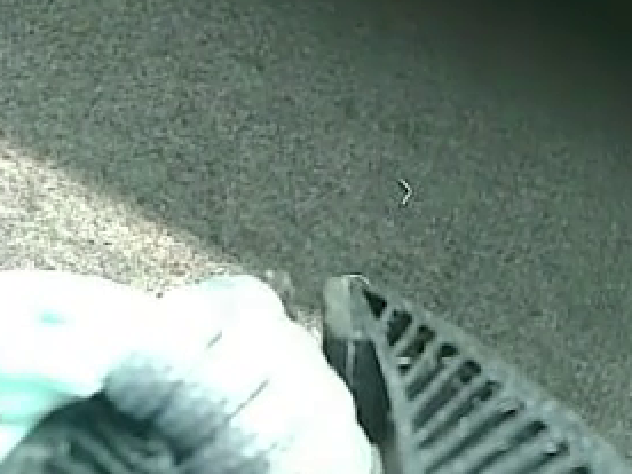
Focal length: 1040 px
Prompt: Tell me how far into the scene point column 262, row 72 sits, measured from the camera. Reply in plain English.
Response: Relative to the camera, point column 262, row 72 sits at a depth of 31.2 centimeters.

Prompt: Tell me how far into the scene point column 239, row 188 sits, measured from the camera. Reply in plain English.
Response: Relative to the camera, point column 239, row 188 sits at a depth of 30.4 centimeters.

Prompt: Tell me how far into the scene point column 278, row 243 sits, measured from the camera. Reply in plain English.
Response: Relative to the camera, point column 278, row 243 sits at a depth of 30.4 centimeters.

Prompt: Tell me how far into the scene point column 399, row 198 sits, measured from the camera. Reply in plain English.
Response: Relative to the camera, point column 399, row 198 sits at a depth of 31.3 centimeters.

